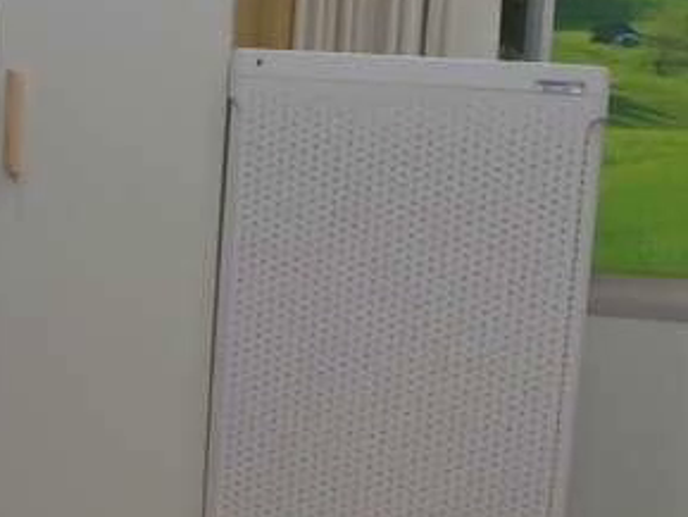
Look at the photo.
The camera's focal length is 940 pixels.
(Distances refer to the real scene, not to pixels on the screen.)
Question: Please give distance of the spot at (70,430) from the spot at (474,110). A rough figure will do. Reply in plain English.
Answer: The spot at (474,110) lies at a distance from the spot at (70,430) of about 0.8m.

Question: depth of the spot at (344,115)
A rough figure will do. Reply in plain English.
Answer: In this image, the depth of the spot at (344,115) is roughly 1.4m.

Question: The spot at (84,260) is how far from the camera? A rough figure will do. Reply in plain English.
Answer: The camera is separated from the spot at (84,260) by 1.5m.

Question: Let me know the depth of the spot at (474,110). A rough figure will do. Reply in plain English.
Answer: The spot at (474,110) sits 1.4m from the camera.

Question: What distance separates the spot at (344,115) from the spot at (155,237)? A rough figure will do. Reply in plain English.
Answer: Straight-line distance, the spot at (344,115) to the spot at (155,237): 0.4m.

Question: Is the camera more than 0.6m away from the spot at (155,237)?
Answer: yes

Question: How much distance separates the camera from the spot at (70,430)? A rough figure will do. Reply in plain English.
Answer: From the lens, the spot at (70,430) is about 1.5m away.

Question: If I'm looking through this camera, how far away is the spot at (198,439)? A rough figure will do. Reply in plain English.
Answer: The distance from the camera to the spot at (198,439) is 1.5m.

